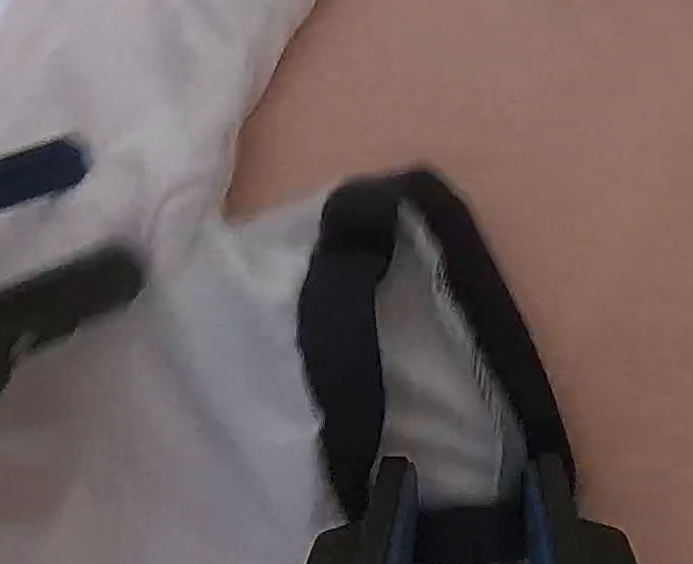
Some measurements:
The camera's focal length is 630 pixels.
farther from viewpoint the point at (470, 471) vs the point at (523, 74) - the point at (523, 74)
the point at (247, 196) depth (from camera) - 8.7 in
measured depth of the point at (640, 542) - 5.0 in
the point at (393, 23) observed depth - 9.1 in
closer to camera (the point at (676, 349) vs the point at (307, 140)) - the point at (676, 349)
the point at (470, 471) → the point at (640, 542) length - 1.8 in
